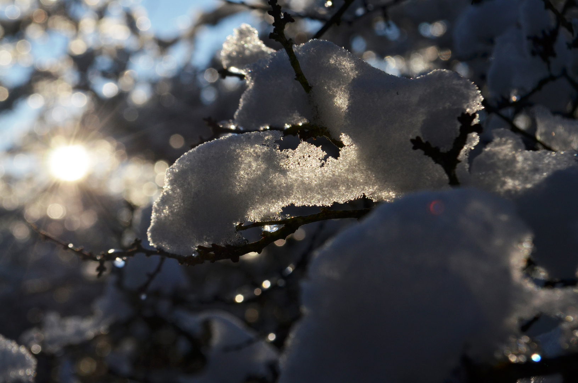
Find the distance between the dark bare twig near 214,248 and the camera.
Approx. 7.8 inches
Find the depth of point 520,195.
Approx. 6.9 inches
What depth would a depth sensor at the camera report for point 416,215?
Approx. 5.6 inches
